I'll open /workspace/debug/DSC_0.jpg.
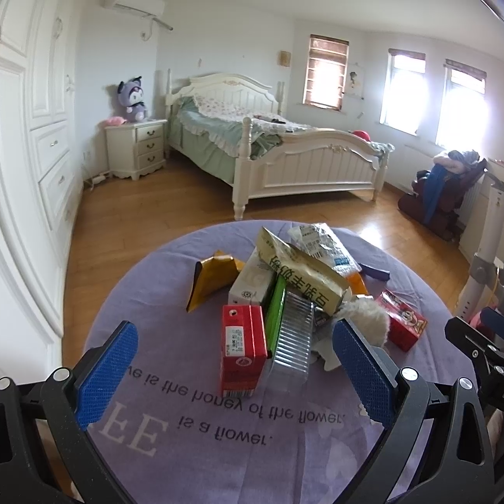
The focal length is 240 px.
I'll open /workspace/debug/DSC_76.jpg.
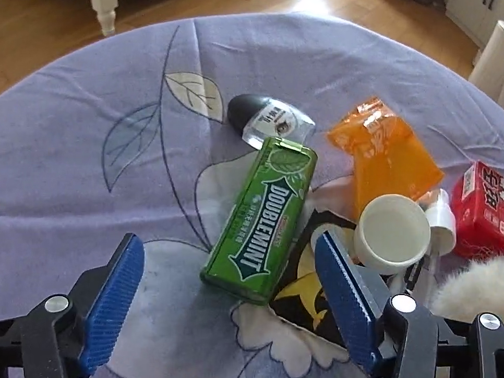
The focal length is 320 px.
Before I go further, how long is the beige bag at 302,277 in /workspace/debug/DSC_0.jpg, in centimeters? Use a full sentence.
The longest side of the beige bag at 302,277 in /workspace/debug/DSC_0.jpg is approximately 12.8cm.
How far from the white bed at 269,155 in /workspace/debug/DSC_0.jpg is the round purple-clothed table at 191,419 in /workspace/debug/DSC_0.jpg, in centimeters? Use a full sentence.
The direct distance between the round purple-clothed table at 191,419 in /workspace/debug/DSC_0.jpg and the white bed at 269,155 in /workspace/debug/DSC_0.jpg works out to 155.4cm.
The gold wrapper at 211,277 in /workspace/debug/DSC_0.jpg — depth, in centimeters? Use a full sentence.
The depth of the gold wrapper at 211,277 in /workspace/debug/DSC_0.jpg is 29.5cm.
